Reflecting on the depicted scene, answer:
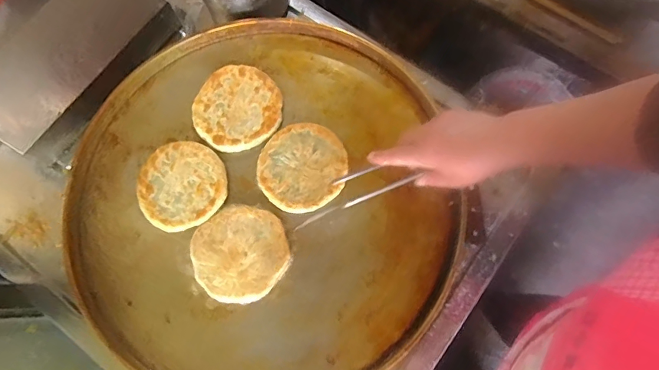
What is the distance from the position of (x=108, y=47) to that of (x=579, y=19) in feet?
2.20

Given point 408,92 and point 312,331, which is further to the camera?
point 408,92

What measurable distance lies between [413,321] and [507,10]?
0.43 meters

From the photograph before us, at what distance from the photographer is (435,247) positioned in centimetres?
58.5

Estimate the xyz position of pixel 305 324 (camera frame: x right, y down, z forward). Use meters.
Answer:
(-0.031, 0.177, 0.559)

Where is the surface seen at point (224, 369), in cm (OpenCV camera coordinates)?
(-13.0, 22.9, 54.7)

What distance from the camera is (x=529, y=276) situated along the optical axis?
1285 millimetres

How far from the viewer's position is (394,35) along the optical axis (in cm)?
142.9

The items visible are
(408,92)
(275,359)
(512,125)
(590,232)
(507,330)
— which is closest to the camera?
(512,125)

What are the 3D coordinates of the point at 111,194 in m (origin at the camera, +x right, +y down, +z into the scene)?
(-0.303, 0.013, 0.613)

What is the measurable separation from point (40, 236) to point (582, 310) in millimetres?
684

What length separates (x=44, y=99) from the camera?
0.62 metres

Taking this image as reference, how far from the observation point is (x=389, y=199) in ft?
1.95

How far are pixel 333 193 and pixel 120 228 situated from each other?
0.29 m

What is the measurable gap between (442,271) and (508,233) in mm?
117

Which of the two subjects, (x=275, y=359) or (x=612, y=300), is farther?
(x=275, y=359)

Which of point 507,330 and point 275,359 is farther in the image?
point 507,330

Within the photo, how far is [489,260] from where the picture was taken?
60.7 cm

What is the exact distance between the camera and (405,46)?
4.749 feet

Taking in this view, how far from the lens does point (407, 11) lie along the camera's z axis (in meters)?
1.32

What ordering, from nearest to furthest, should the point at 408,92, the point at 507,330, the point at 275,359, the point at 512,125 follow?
1. the point at 512,125
2. the point at 275,359
3. the point at 408,92
4. the point at 507,330

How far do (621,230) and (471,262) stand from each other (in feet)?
3.00

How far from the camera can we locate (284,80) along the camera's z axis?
2.139ft
